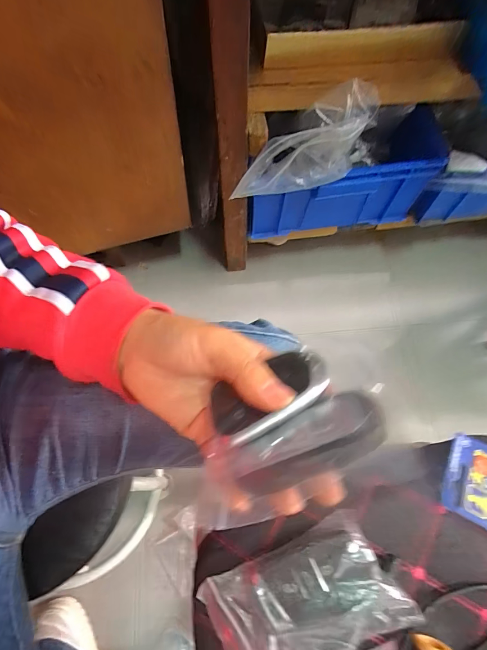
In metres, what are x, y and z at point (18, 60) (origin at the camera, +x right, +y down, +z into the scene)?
(-0.239, -0.274, 0.383)

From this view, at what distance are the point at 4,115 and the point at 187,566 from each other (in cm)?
71.3

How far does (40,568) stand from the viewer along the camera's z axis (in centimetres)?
37.1

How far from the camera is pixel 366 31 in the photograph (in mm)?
497

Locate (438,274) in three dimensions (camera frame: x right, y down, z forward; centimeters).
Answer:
(47.0, -11.3, 85.9)

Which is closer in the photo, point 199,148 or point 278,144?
point 278,144

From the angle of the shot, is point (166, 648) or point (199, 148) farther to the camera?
point (199, 148)

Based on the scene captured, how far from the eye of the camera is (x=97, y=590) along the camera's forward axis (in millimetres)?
544

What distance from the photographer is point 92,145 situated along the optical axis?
1.567 feet

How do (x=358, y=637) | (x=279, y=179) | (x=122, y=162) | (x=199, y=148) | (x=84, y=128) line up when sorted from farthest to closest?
(x=199, y=148)
(x=279, y=179)
(x=122, y=162)
(x=84, y=128)
(x=358, y=637)

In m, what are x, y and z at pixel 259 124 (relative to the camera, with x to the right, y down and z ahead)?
(0.021, -0.288, 0.534)

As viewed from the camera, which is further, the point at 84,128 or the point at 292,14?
the point at 292,14

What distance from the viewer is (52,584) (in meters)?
0.373

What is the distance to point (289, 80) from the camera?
51.6cm

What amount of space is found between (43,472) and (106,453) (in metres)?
0.075

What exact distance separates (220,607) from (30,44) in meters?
0.533

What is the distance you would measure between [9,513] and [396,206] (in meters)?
0.780

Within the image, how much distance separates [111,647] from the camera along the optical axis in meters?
0.515

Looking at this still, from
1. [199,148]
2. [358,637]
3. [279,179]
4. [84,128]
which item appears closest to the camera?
[358,637]

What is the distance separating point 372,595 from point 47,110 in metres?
0.563

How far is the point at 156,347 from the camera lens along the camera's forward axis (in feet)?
0.612

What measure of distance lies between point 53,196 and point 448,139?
74.3cm

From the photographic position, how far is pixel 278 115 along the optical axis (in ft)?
1.801
